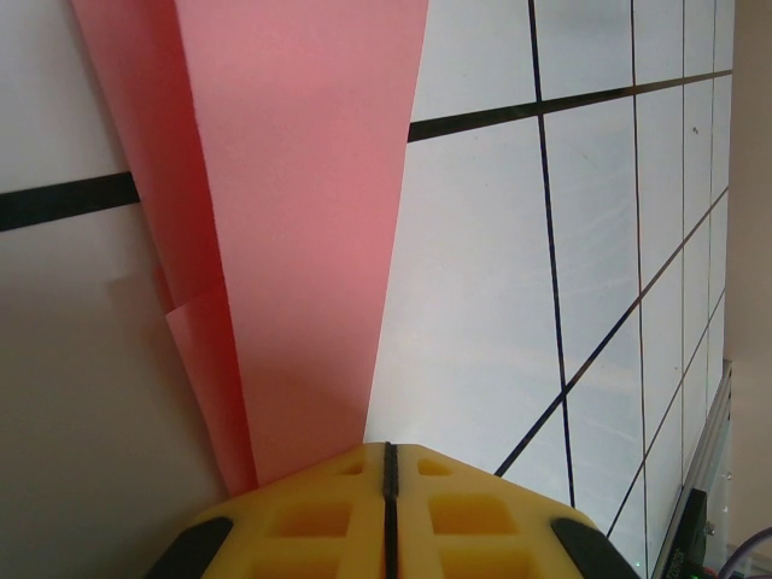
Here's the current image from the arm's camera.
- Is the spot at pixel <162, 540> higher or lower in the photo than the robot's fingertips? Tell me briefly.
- In the photo, the spot at pixel <162, 540> appears lower than the robot's fingertips.
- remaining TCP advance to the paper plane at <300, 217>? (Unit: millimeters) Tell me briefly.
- About 7 mm, forward only.
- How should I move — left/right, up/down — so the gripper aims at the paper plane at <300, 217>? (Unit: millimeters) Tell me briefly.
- It needs 15 mm left and 48 mm up.
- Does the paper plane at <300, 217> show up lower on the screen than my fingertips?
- No.
